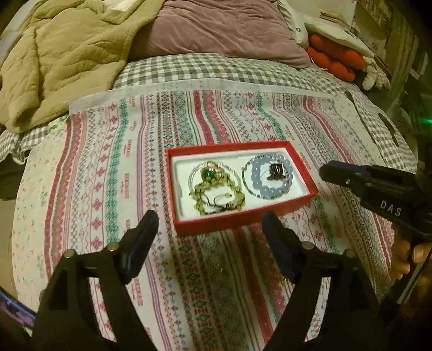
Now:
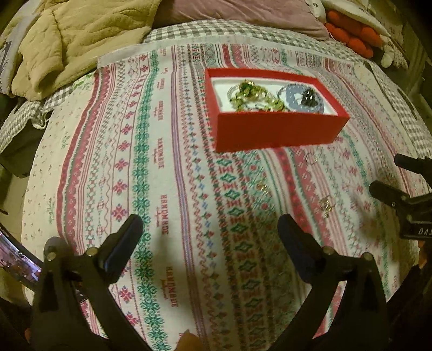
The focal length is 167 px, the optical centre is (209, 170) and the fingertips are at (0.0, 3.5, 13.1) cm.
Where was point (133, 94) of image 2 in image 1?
[102, 158]
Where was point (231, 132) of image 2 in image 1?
[189, 229]
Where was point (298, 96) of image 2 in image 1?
[265, 168]
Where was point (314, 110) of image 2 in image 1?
[279, 188]
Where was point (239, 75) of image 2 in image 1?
[203, 152]
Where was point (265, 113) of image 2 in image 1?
[222, 217]
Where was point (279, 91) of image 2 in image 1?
[244, 166]
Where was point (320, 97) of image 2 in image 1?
[289, 166]
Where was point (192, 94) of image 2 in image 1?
[157, 164]
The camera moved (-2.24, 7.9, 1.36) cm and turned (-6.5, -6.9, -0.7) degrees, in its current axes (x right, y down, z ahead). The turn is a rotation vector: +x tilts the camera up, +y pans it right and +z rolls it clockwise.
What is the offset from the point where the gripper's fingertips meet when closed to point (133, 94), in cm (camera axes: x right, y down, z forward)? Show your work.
Same point in image 1: (102, 158)
Lens distortion: too large to triangulate
Depth by eye ~ 24.3 cm
Right of the camera ~ -12.9 cm
Down from the camera ~ -13.0 cm
From the fingertips = (right, down, depth) - fingertips = (-12.9, -13.0, 24.3) - (0.0, 3.5, 13.1) = (-12.9, -16.5, 11.2) cm
Between the fingers? no
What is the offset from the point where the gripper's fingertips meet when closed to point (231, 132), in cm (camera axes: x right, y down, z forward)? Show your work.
Same point in image 1: (189, 229)
Lens distortion: small
Without the rotation = (189, 229) rotated by (6.5, 6.9, 0.7) degrees = (209, 208)
Shift in y = 208 - 132 = 76 px
Pixels from centre = 208 - 170 = 38 px
Depth = (focal length * move down - pixels from centre * move ahead) / shift = (167 * 7.9 - 38 * 1.36) / 76 = (1319.3 - 51.68) / 76 = 1267.62 / 76 = 16.7 cm
Right of the camera ~ 2.3 cm
Down from the camera ~ -4.0 cm
From the fingertips = (right, down, depth) - fingertips = (2.3, -4.0, 16.7) - (0.0, 3.5, 13.1) = (2.3, -7.5, 3.6) cm
Between the fingers? no
